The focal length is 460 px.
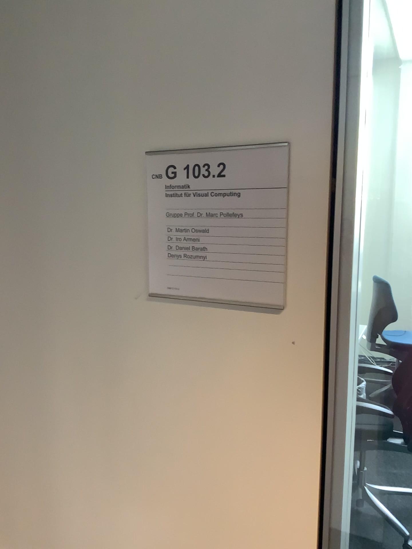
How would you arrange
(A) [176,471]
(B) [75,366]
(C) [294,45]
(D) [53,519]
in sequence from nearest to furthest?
(C) [294,45] → (A) [176,471] → (B) [75,366] → (D) [53,519]

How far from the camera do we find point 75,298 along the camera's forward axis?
77 centimetres

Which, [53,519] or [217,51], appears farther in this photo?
[53,519]

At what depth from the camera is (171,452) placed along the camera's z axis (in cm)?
72

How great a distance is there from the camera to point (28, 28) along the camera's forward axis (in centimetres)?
75

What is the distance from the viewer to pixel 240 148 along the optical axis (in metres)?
0.62

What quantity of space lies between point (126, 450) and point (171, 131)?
1.69 ft

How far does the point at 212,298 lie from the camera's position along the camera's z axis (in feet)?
2.16

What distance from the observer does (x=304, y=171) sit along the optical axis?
1.90 ft

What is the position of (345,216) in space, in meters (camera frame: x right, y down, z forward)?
(0.17, -0.06, 0.56)

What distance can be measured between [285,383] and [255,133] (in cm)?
34

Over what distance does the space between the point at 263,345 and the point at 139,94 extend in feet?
1.31

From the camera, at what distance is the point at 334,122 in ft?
1.85

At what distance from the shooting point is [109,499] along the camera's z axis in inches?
31.2

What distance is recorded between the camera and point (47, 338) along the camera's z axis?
812 mm

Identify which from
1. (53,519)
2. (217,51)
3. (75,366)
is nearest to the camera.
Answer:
(217,51)

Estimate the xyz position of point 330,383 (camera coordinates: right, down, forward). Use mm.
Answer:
(164, 152, 602)

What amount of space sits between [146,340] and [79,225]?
217 millimetres

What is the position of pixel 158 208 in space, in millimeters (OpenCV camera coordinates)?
(-68, -89, 676)

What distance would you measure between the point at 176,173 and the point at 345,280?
0.28 metres

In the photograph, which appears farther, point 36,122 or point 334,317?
point 36,122

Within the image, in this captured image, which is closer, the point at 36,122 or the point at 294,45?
the point at 294,45

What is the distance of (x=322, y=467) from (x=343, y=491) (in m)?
0.05
